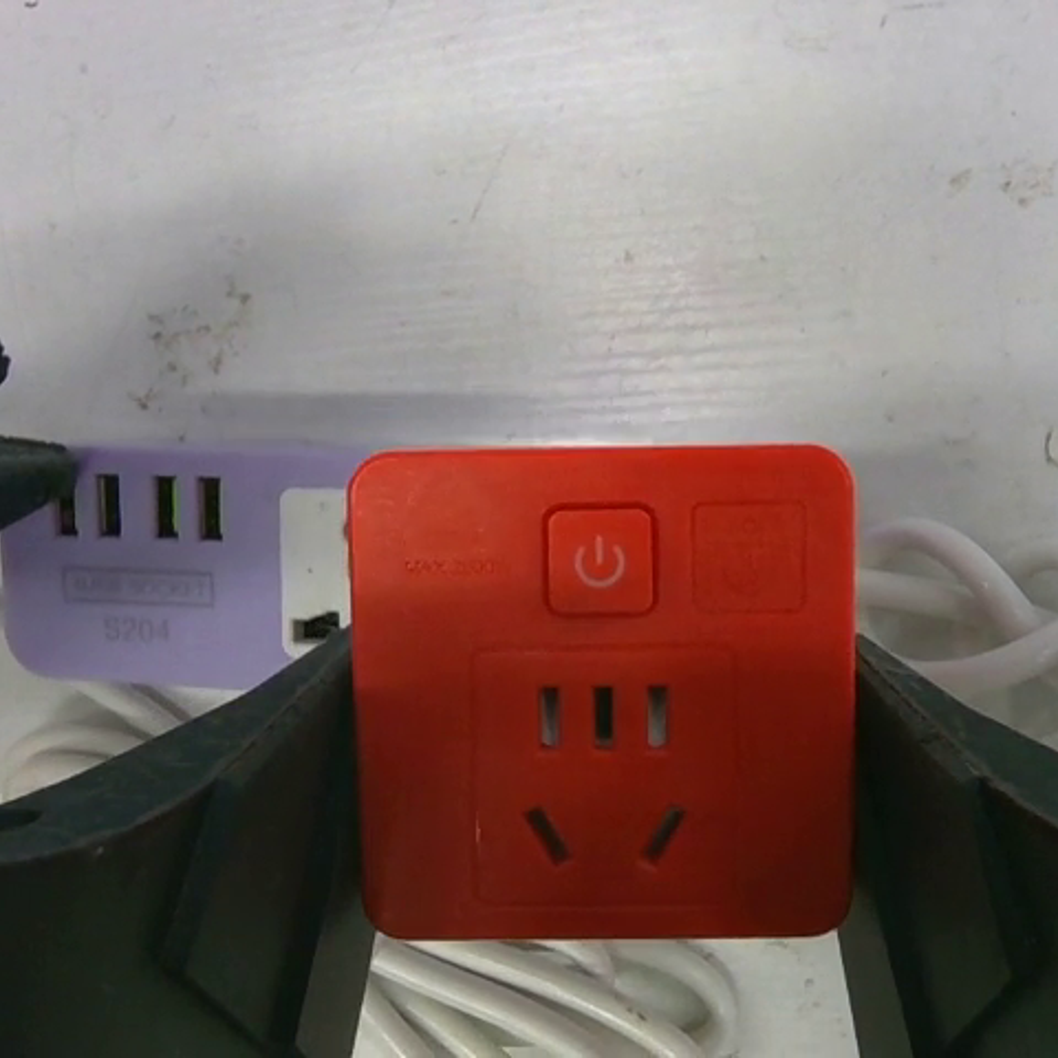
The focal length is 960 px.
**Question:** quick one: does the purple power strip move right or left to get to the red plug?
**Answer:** Right.

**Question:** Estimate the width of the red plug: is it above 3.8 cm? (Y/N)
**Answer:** Y.

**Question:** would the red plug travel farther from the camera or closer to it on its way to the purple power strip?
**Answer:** Farther.

